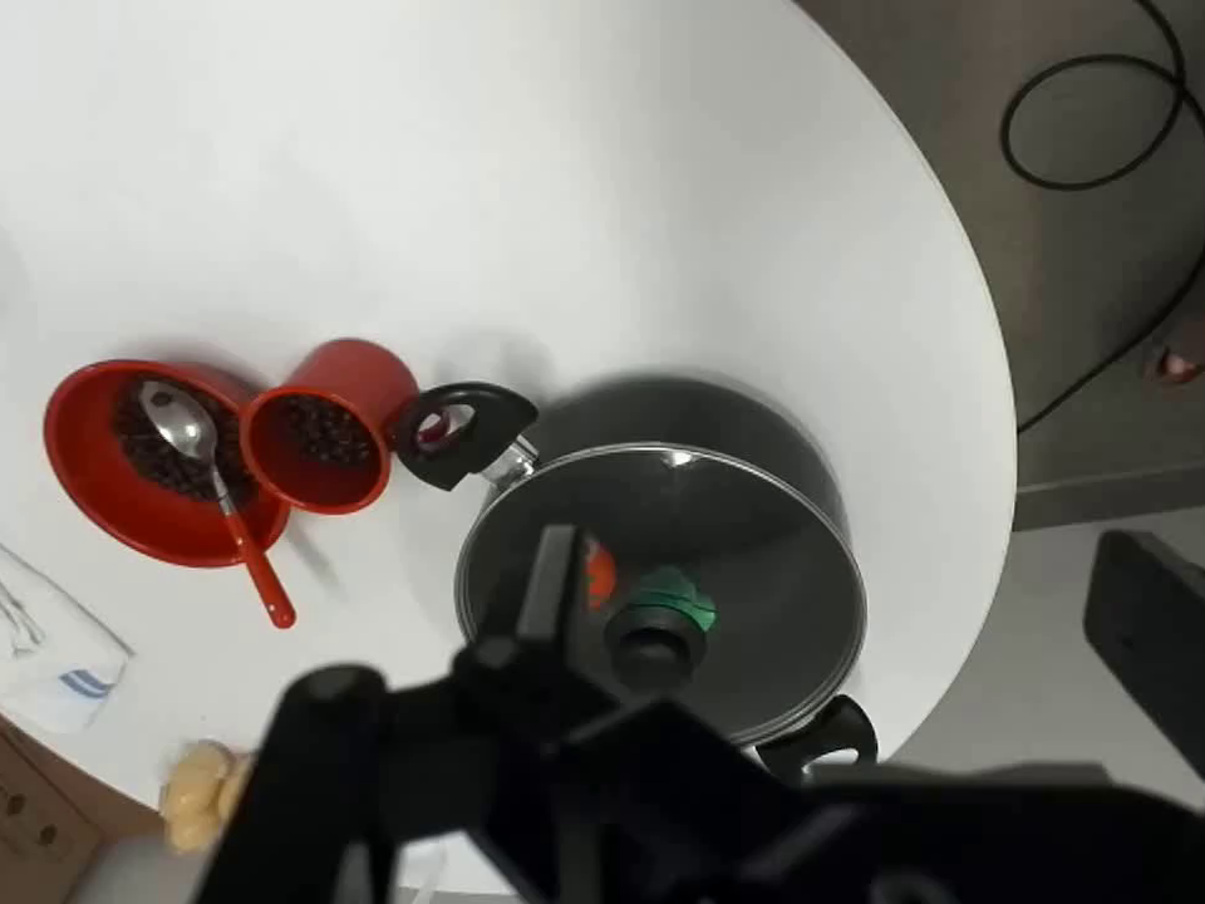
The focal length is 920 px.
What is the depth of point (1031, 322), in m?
1.417
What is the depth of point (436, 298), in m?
0.574
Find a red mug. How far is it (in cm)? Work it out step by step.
Location: (350, 374)
Edge pixels: (296, 505), (350, 339)
Apparent size = sqrt((350 - 296)^2 + (505 - 339)^2) = 175 px
Real size ≈ 10.9 cm
Distance from the camera = focal length * real size / apparent size = 920 * 10.9 / 175 = 57.3 cm
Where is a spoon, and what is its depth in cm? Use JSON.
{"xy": [177, 416], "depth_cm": 61.5}
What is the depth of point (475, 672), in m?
0.113
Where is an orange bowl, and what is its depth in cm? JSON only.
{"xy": [161, 522], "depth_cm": 64.5}
